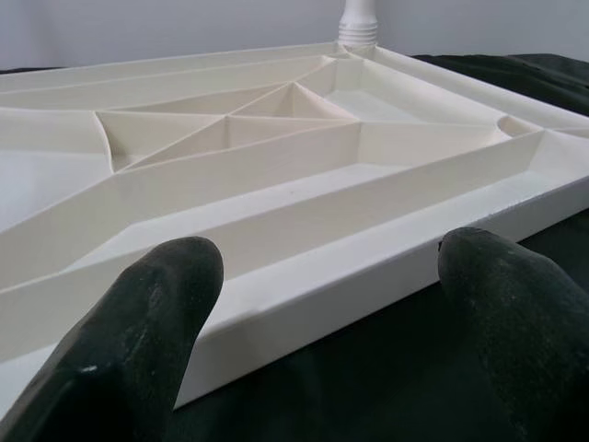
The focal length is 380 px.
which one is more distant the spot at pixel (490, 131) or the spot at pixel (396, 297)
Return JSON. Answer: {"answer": "spot at pixel (490, 131)"}
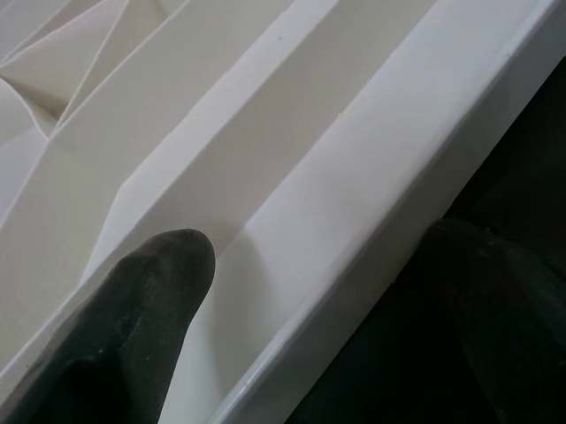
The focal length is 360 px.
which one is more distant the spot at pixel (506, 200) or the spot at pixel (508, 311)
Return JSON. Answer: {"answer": "spot at pixel (506, 200)"}
